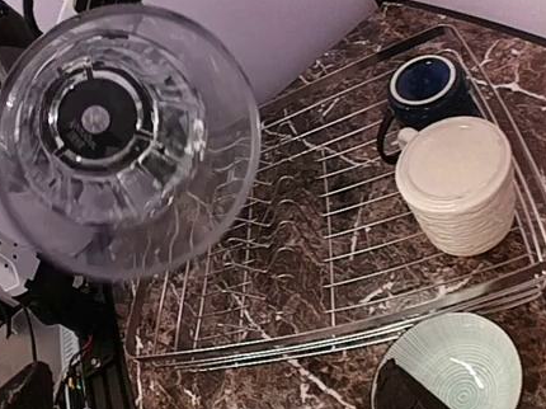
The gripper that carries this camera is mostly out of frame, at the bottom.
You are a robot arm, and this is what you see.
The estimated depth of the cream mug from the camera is 310 millimetres.
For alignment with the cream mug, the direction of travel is right.
